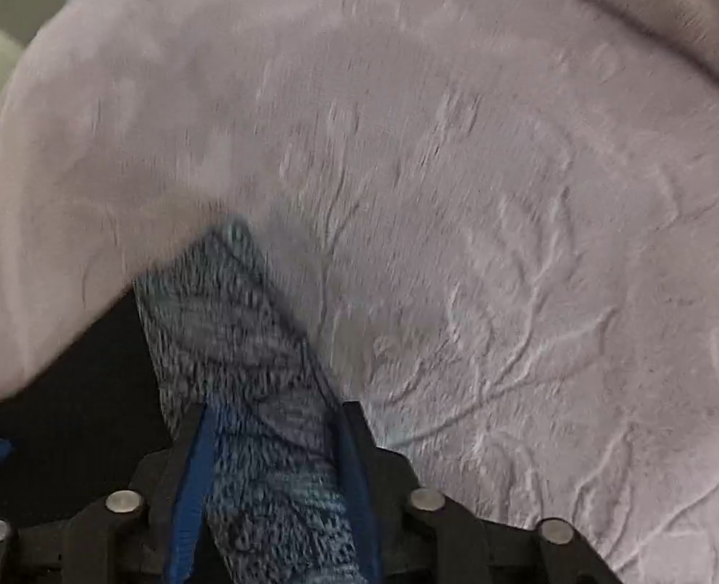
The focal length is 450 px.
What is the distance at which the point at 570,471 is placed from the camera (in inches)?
5.32

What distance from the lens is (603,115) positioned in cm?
15.5

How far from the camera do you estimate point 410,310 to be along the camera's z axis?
157 mm

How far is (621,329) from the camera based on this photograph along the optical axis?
0.138 meters

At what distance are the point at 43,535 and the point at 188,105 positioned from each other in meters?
0.207

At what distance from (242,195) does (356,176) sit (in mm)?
50

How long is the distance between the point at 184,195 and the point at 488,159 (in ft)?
0.438

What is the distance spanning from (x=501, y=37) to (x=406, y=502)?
18.9 centimetres

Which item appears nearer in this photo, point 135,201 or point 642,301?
point 642,301

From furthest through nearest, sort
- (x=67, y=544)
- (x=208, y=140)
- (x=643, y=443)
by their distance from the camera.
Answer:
(x=208, y=140) > (x=643, y=443) > (x=67, y=544)

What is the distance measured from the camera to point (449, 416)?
14.5 centimetres

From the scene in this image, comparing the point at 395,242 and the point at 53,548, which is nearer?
the point at 53,548

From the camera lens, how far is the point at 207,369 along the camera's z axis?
0.519 feet

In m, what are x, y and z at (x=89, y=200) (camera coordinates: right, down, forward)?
(-0.142, -0.051, 0.204)

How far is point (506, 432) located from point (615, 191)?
0.097 m

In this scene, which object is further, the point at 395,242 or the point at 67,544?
the point at 395,242

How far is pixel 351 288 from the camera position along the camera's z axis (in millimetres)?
162

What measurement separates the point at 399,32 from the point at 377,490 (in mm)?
188

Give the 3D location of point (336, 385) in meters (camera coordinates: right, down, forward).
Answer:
(-0.008, 0.033, 0.153)

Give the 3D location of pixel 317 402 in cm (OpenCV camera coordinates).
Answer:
(-1.3, 3.7, 14.5)

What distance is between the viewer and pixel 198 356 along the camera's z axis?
0.529ft

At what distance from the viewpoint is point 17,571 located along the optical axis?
0.164 feet

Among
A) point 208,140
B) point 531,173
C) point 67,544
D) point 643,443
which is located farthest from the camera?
point 208,140
